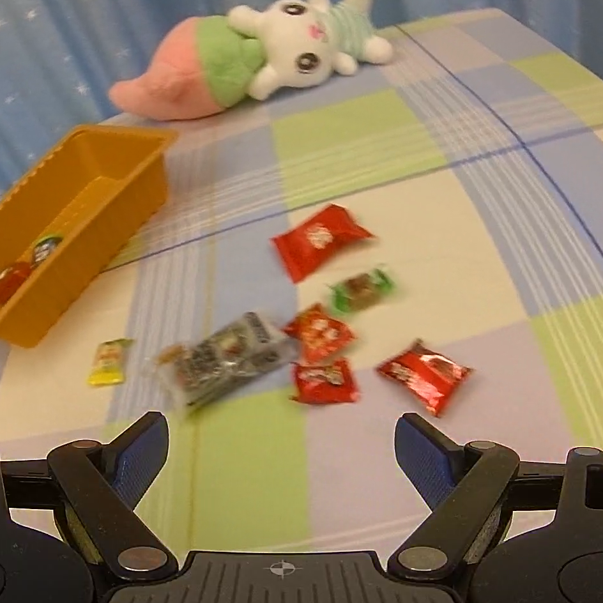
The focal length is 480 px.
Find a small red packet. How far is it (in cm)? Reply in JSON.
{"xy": [325, 381], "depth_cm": 27.0}
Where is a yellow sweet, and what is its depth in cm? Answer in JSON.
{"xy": [109, 361], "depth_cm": 34.6}
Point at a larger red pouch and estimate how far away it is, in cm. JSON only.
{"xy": [319, 240], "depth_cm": 34.2}
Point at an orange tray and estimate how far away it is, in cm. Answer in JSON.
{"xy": [25, 312], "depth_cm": 37.8}
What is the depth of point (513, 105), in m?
0.41
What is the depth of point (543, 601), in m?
0.04
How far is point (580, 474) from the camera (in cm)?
7.2
